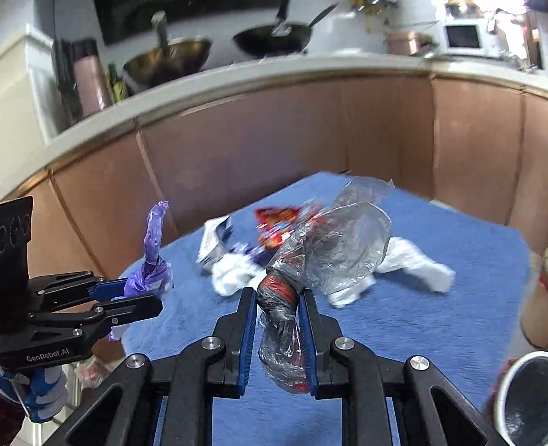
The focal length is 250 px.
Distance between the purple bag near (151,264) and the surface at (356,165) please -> 78.4cm
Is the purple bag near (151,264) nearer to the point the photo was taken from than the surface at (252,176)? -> yes
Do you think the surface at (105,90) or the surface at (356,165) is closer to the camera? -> the surface at (105,90)
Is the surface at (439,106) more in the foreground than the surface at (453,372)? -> no
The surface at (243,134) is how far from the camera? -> 60.4cm
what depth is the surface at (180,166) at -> 56.6cm
